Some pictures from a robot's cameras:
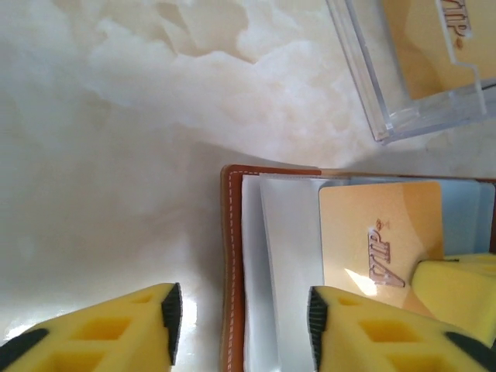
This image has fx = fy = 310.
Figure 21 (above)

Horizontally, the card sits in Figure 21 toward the right.
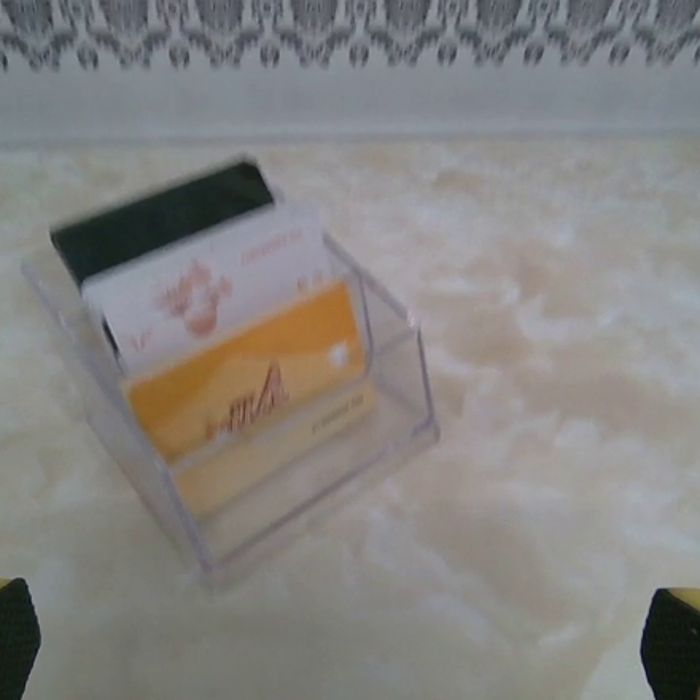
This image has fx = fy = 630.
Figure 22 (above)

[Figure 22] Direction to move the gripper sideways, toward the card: left.
